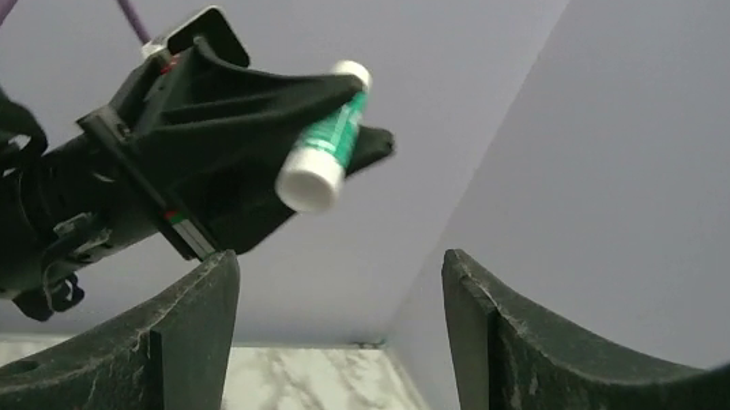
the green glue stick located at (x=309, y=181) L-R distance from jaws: 0.011 metres to the left.
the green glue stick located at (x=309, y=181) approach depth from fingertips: 0.033 metres.
